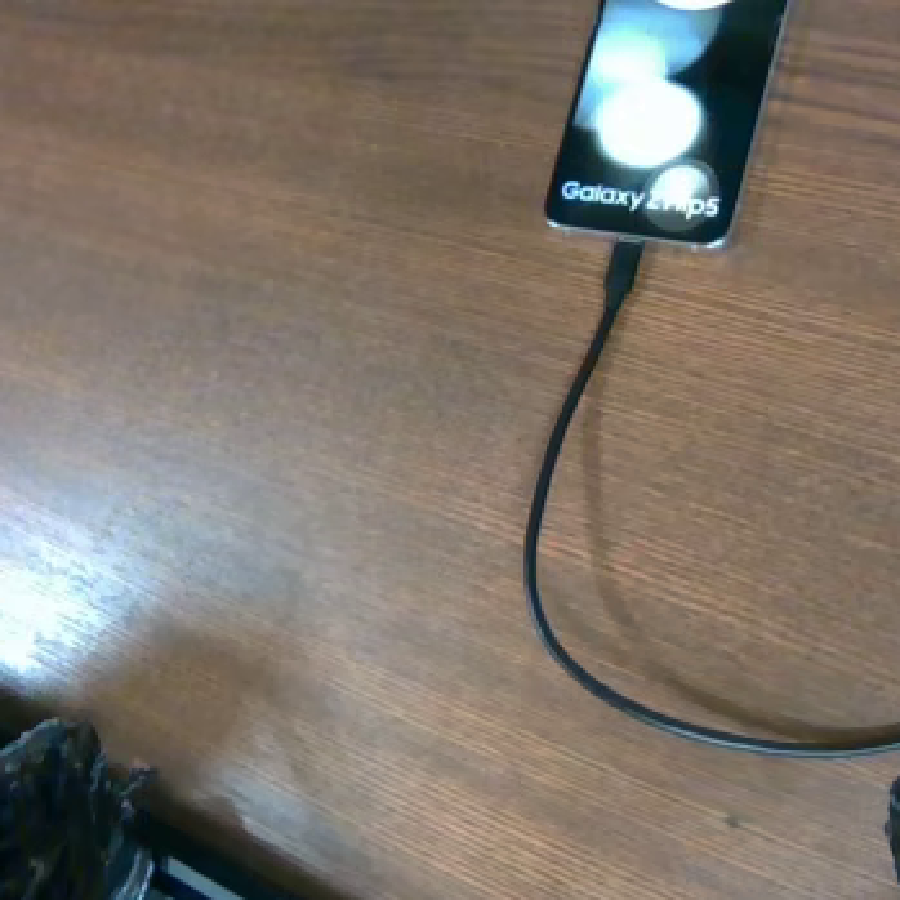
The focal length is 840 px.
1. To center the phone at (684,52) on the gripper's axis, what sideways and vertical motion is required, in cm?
6.2 right; 8.1 up
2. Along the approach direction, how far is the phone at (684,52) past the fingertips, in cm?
27.4
